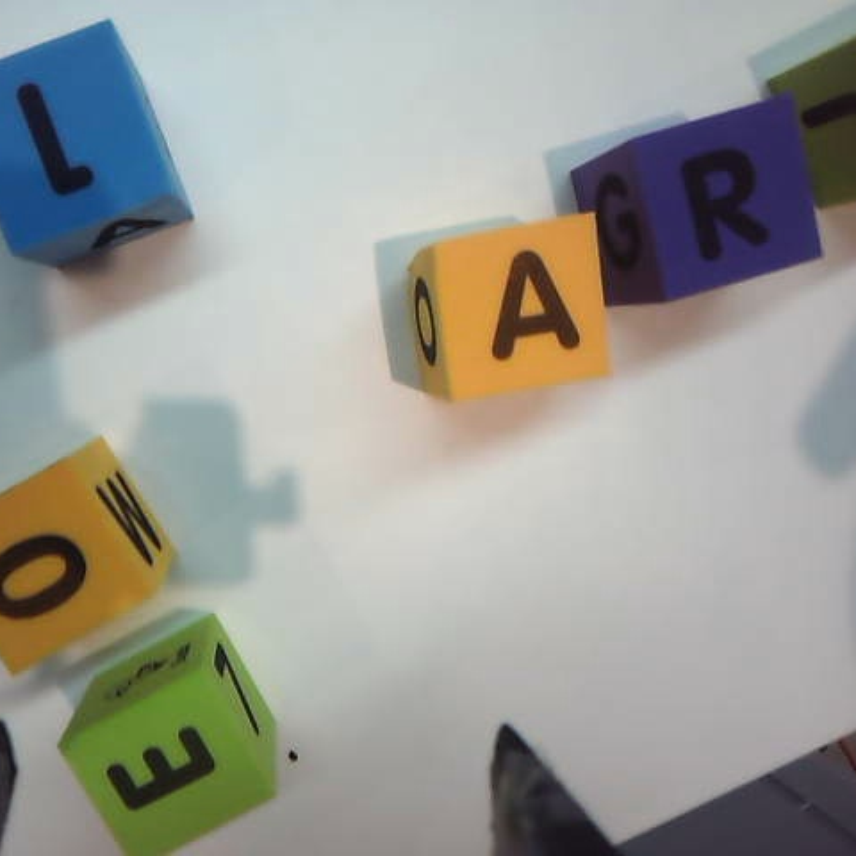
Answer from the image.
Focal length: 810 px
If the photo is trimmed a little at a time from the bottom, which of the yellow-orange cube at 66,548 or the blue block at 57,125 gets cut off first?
the yellow-orange cube
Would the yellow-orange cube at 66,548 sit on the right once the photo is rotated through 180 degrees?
yes
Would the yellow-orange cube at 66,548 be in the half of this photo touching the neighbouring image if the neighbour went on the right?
no
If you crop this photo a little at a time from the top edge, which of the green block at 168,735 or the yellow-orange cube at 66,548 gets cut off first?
the yellow-orange cube
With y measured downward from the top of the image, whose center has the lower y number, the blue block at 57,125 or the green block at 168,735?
the blue block
